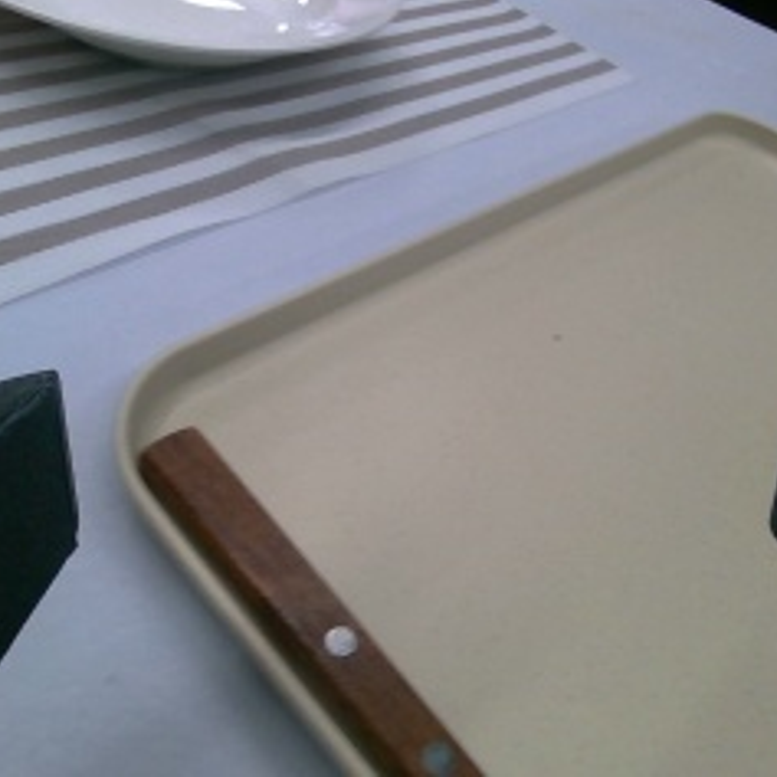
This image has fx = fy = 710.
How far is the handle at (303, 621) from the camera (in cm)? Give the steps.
True size ≈ 1.5 cm
Endpoints: (275, 645), (336, 595)
Apparent size = √((336 - 275)² + (645 - 595)²) = 79 px
Distance = focal length · true size / apparent size = 710 · 1.5 / 79 = 13.5 cm
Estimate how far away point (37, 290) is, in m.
0.205
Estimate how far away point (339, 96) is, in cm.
32.2
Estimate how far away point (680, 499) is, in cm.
20.1
